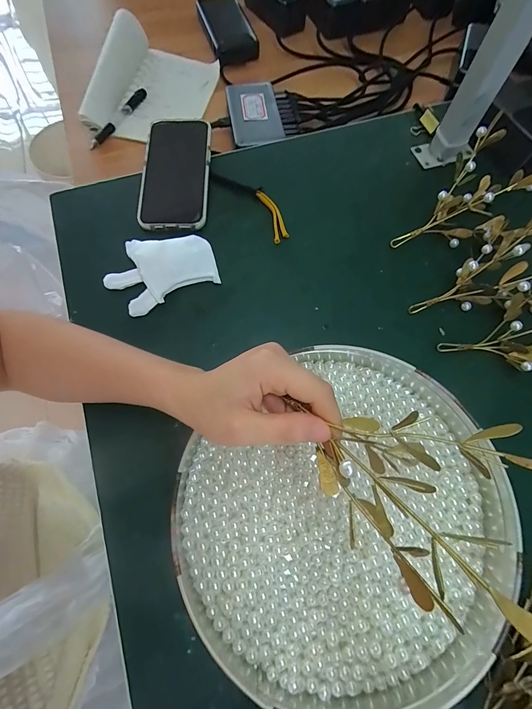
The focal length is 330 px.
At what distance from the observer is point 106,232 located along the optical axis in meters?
0.389

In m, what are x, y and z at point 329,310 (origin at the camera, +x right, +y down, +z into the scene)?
(0.072, -0.049, 0.376)

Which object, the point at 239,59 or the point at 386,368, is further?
the point at 239,59

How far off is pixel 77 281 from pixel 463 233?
44.2cm

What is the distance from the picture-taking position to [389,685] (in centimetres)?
25.5

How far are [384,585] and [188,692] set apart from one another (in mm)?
176

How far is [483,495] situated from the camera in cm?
30.2

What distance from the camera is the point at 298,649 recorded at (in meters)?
0.261

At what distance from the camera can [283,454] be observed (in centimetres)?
30.9

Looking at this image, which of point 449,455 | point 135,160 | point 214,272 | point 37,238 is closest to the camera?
point 449,455

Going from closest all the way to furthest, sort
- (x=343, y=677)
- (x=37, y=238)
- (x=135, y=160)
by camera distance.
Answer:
(x=343, y=677), (x=135, y=160), (x=37, y=238)

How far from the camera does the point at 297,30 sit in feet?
1.957

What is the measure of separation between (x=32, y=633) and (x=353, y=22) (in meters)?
0.917

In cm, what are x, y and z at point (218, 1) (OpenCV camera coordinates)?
(-8.5, -63.1, 59.5)

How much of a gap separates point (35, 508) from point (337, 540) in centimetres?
30.4

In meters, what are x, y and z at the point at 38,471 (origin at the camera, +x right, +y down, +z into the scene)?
(-0.256, 0.133, 0.376)

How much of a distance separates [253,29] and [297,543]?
79.1cm

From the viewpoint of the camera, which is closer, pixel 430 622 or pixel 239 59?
pixel 430 622

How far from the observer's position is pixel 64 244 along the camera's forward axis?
388 mm

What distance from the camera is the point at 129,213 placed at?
395mm

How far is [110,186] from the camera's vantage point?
416 millimetres

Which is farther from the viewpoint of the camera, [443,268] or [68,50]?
[68,50]

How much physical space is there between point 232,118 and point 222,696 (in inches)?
25.25
